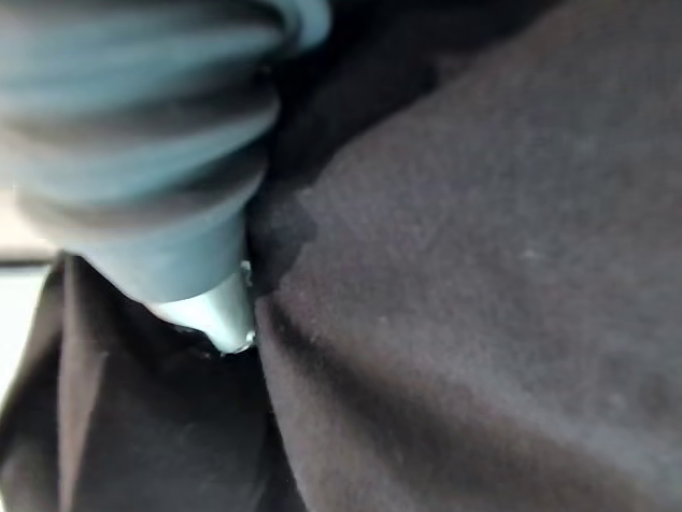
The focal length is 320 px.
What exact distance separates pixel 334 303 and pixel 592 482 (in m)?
0.05

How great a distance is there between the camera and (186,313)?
0.07 m

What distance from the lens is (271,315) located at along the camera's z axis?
71mm

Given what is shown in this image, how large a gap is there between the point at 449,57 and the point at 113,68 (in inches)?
1.80

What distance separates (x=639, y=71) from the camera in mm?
40

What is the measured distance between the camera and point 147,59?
0.133 ft

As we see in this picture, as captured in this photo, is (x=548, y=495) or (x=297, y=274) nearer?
(x=548, y=495)

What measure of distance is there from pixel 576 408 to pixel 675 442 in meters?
0.01

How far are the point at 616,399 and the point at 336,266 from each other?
0.147 ft

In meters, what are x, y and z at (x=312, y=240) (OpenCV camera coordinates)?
(-0.006, -0.003, 0.063)

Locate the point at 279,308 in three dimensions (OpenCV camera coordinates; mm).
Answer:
(-14, 12, 71)

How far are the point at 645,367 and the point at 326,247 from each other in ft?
0.16

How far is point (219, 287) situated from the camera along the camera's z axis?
7.3 cm

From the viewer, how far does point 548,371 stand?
0.04 metres

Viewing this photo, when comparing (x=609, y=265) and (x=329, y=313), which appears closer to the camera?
(x=609, y=265)

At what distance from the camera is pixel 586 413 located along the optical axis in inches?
1.68

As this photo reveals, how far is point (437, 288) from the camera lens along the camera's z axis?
2.13 inches

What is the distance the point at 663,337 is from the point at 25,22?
0.272 feet

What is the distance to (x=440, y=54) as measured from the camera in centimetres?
5.1

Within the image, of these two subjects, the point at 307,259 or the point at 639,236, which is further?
the point at 307,259

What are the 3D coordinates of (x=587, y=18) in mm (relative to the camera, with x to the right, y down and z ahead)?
(31, -30, 42)
